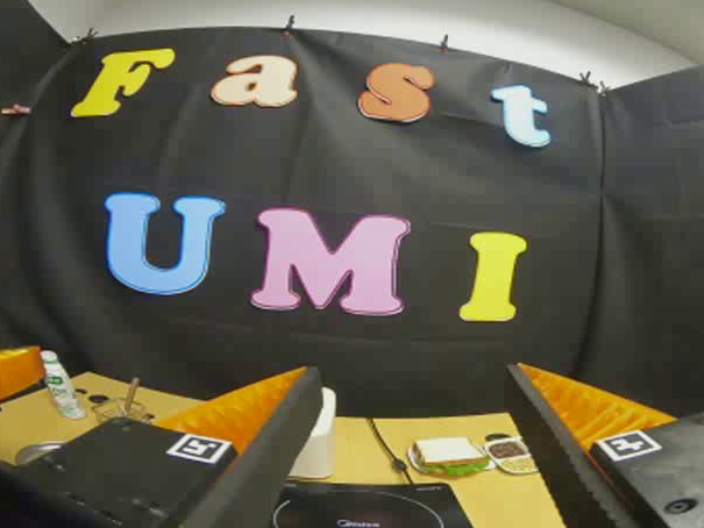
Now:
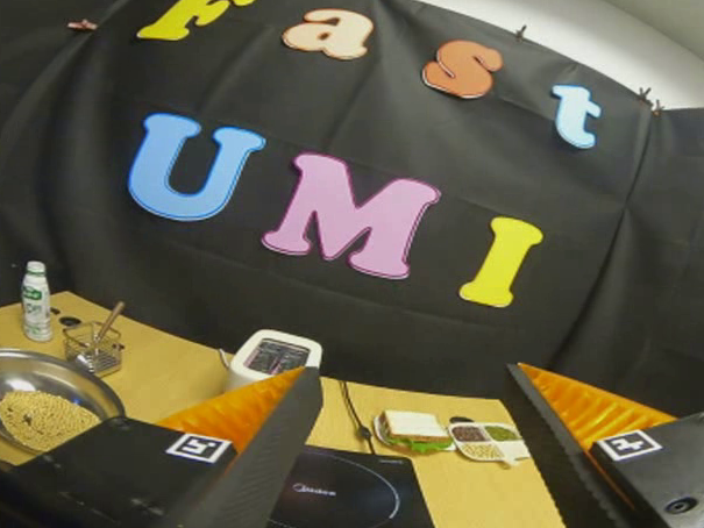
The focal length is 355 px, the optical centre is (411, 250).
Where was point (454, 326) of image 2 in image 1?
[464, 348]
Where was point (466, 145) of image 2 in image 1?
[423, 168]
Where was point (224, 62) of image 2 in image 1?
[162, 130]
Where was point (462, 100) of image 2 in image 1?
[405, 124]
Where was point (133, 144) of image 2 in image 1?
[101, 227]
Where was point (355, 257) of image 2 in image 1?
[345, 301]
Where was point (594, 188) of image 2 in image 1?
[564, 184]
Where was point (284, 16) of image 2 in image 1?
[207, 72]
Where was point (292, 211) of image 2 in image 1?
[271, 267]
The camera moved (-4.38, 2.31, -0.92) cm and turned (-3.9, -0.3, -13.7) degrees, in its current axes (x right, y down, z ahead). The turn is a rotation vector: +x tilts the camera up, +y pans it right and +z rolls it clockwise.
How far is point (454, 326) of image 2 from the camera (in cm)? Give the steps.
Same point in image 1: (464, 348)
Lens distortion: too large to triangulate
Estimated depth ≈ 89.7 cm
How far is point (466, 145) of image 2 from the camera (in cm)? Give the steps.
Same point in image 1: (423, 168)
Lens distortion: too large to triangulate
Estimated depth ≈ 84.9 cm
